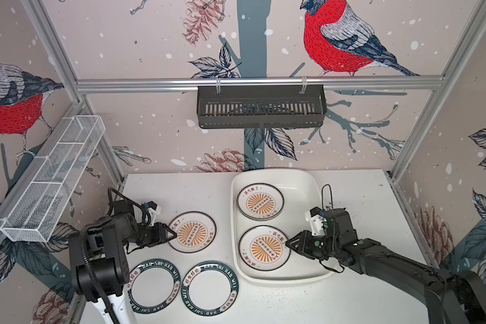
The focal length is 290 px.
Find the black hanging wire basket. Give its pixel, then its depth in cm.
(217, 107), 95.6 cm
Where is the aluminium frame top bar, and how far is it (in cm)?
(83, 84), 94.4 cm
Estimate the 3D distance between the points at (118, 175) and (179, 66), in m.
0.56
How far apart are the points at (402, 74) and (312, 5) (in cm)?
37.9
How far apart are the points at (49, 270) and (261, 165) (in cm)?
84.0
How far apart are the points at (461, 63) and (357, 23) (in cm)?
34.7
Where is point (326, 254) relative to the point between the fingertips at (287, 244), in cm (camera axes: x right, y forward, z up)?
8.3, -12.9, -0.5
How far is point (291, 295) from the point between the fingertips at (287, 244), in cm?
15.9
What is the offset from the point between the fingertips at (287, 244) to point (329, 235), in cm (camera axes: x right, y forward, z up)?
8.3, -15.6, 4.8
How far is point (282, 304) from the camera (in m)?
0.89
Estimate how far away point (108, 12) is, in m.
0.81
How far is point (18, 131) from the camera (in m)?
0.74
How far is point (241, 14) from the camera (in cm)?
82.7
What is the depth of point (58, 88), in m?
0.90
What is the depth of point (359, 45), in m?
0.88
